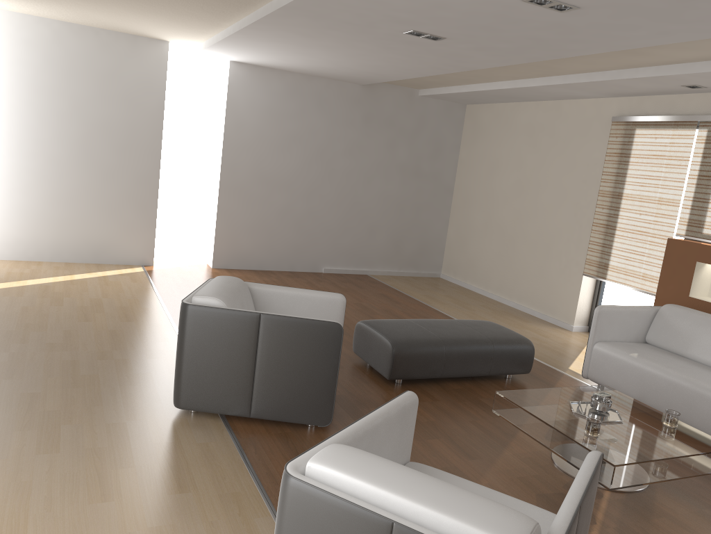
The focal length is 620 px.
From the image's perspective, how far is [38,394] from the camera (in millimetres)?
3528

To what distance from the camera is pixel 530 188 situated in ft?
24.6

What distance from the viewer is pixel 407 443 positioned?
2.45 metres

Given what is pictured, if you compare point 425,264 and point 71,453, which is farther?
point 425,264

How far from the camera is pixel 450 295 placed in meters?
7.88

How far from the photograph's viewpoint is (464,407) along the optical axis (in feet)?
13.6

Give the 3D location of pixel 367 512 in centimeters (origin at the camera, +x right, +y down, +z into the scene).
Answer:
(3, 63, 158)

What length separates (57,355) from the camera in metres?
4.15

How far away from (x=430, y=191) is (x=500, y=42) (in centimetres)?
432

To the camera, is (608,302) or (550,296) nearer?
(608,302)

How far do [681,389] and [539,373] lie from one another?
46.0 inches

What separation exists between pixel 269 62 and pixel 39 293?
3493 millimetres

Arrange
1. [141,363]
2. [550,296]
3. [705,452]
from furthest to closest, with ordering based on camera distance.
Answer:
[550,296] > [141,363] > [705,452]

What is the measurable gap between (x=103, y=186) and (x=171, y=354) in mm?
3345

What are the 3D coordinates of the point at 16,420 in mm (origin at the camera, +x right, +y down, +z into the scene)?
(-1759, 794, 3194)

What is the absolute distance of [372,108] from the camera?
8.16 meters

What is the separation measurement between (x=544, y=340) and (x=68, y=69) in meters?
5.76

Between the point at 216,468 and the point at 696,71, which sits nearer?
the point at 216,468

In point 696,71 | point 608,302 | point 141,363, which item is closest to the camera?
point 141,363

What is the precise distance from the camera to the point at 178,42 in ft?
22.9

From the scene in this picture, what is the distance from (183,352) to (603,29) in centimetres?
316

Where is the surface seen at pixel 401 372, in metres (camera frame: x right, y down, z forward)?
(0.32, 0.74, 4.33)

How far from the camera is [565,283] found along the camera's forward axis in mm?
6897
